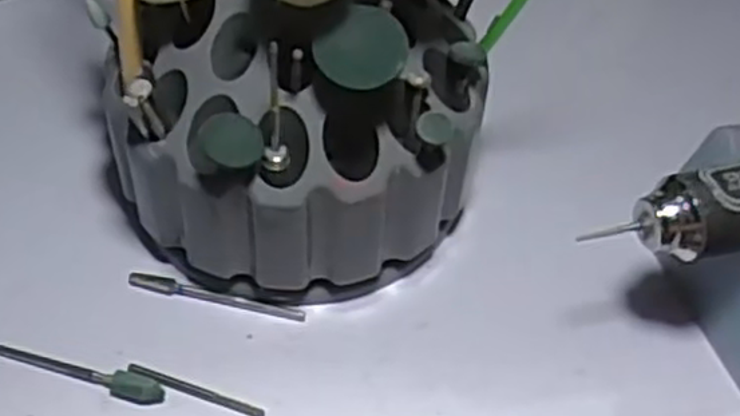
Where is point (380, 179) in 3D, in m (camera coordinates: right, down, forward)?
(0.002, -0.007, 0.218)

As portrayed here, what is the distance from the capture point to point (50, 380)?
0.741ft

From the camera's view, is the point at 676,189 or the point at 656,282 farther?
the point at 656,282

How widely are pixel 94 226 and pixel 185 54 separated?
72 millimetres

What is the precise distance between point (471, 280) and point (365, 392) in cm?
4.7

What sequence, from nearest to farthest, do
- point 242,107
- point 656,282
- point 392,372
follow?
point 242,107, point 392,372, point 656,282

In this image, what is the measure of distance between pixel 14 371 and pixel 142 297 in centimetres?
3.8

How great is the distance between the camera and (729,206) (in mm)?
213

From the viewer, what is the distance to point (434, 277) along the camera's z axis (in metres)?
0.26

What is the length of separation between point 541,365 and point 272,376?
0.07 meters

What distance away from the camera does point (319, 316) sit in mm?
245

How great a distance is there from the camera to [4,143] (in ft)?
0.95

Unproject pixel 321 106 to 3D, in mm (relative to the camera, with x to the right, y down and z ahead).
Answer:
(-11, -24, 213)

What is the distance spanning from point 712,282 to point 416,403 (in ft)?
0.28

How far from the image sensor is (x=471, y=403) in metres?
0.23

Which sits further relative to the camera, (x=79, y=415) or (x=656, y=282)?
(x=656, y=282)

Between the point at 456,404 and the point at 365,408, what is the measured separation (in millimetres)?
23

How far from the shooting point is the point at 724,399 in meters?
0.24

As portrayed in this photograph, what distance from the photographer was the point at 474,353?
239 millimetres

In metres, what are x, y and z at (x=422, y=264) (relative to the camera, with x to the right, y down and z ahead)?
(0.014, 0.016, 0.258)

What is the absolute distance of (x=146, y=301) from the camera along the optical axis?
9.60 inches

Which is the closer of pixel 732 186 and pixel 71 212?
pixel 732 186

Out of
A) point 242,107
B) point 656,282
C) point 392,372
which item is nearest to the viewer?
point 242,107
